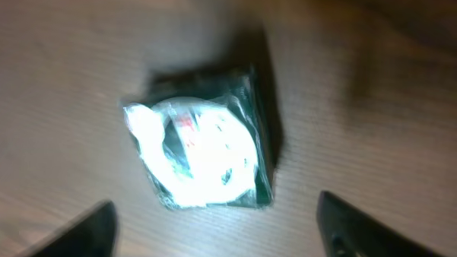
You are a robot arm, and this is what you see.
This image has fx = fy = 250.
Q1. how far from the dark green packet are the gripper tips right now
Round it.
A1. approximately 0.05 meters

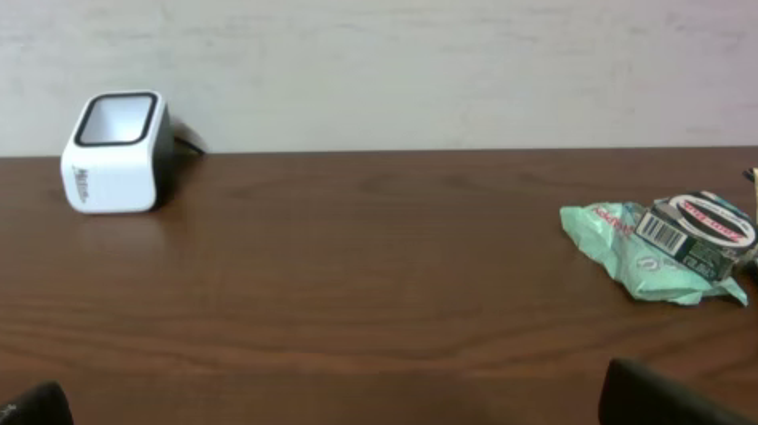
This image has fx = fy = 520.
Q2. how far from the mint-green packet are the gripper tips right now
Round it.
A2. approximately 0.38 meters

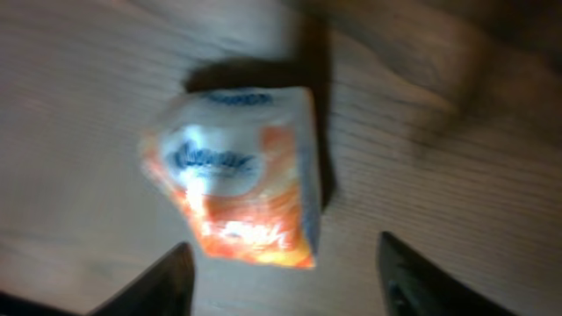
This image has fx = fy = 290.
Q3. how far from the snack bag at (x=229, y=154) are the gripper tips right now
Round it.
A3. approximately 0.04 meters

